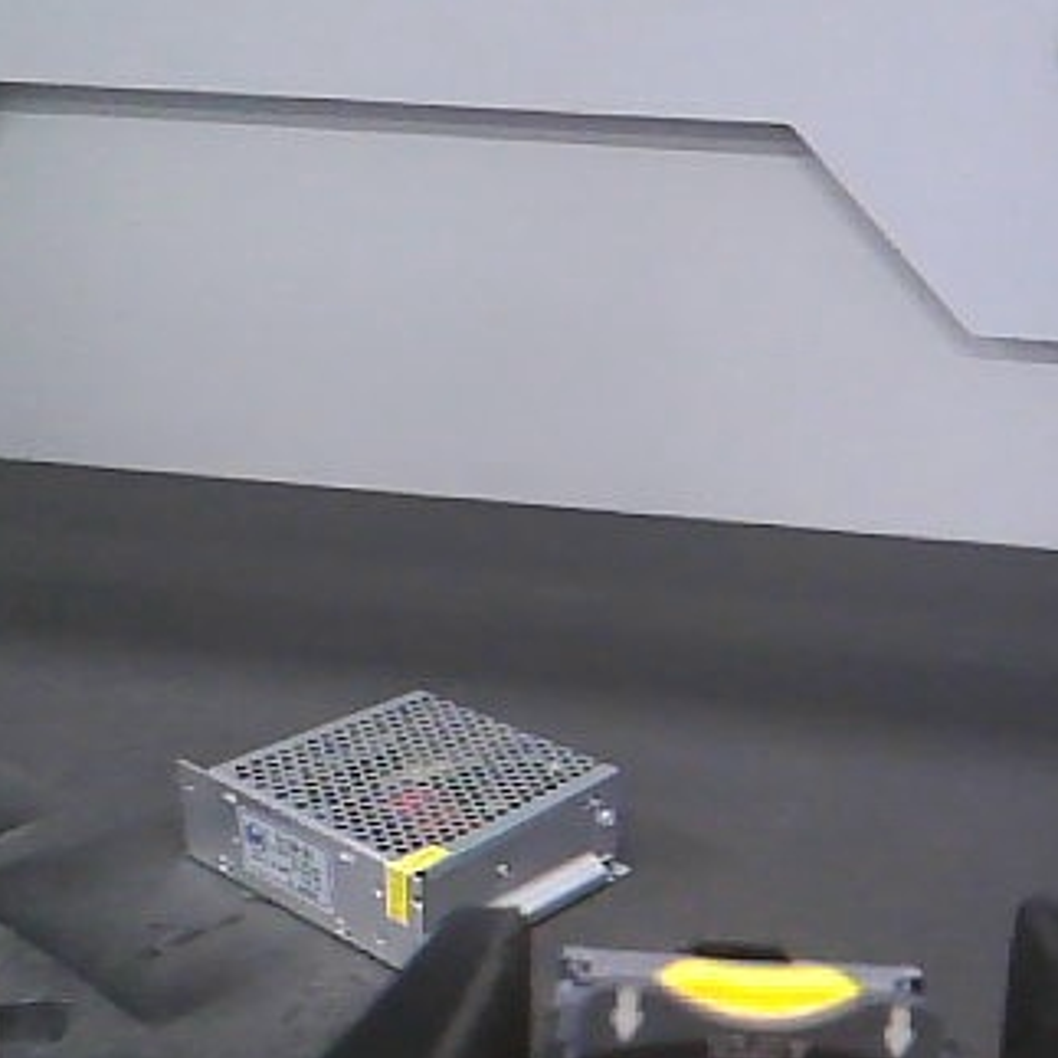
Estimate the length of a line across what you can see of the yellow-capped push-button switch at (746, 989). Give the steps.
True span ≈ 1.4 cm
Edge pixels: (662, 985), (855, 996)
Span in the image = √((855 − 662)² + (996 − 985)²) = 193 px
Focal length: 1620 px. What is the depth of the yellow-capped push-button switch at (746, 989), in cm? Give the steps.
Distance from the camera = focal length × true span ÷ span in the image = 1620 × 1.4 ÷ 193 = 11.8 cm
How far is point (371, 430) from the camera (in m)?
1.04
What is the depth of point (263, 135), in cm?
98.4
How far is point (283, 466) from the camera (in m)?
1.06
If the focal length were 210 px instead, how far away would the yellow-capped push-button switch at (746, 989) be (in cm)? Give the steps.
Distance from the camera = focal length × true span ÷ span in the image = 210 × 1.4 ÷ 193 = 1.5 cm
